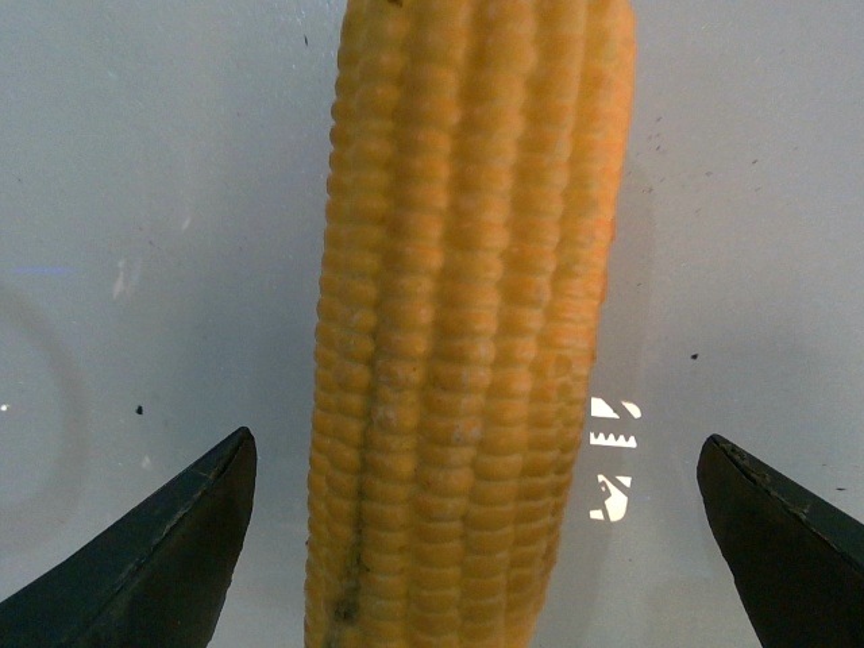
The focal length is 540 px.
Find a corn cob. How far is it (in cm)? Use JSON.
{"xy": [461, 270], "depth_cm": 7.3}
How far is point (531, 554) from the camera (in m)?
0.081
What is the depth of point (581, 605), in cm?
12.7
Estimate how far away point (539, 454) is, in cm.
7.8
